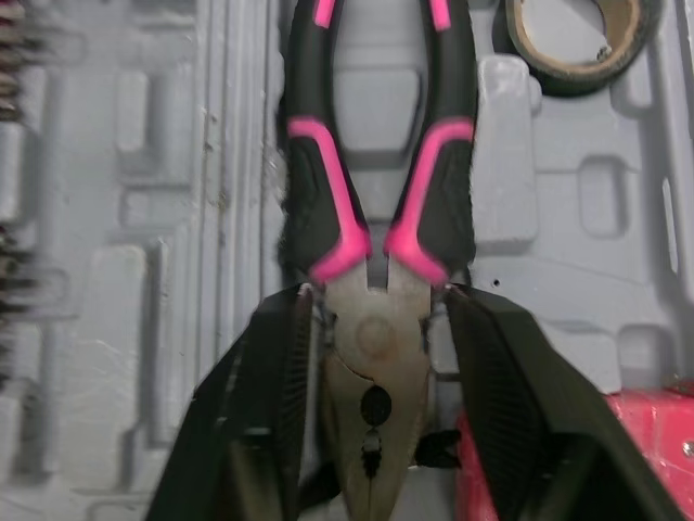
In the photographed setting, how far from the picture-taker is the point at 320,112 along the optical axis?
0.112 metres

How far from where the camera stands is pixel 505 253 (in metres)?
0.120

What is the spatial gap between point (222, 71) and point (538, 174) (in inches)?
3.74

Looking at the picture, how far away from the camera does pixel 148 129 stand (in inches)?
5.01

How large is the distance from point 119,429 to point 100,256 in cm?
4.6

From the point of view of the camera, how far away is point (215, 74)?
116 millimetres

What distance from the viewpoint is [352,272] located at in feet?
0.347

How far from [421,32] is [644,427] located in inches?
4.95

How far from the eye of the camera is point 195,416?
61 mm

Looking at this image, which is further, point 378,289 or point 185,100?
point 185,100

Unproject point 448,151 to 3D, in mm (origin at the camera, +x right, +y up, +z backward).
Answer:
(25, 29, -108)

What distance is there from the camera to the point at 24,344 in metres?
0.119

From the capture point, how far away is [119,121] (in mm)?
126

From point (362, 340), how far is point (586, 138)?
0.090 metres

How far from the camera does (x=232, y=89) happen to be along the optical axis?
0.379ft

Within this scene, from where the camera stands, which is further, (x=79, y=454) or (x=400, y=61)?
(x=400, y=61)

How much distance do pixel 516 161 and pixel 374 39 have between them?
2.33 inches

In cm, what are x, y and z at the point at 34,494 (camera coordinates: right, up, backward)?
(-8.7, -6.3, -11.7)

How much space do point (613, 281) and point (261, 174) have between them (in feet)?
0.339

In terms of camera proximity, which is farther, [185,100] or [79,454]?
[185,100]

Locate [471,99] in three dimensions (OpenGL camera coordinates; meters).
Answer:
(0.033, 0.045, -0.112)
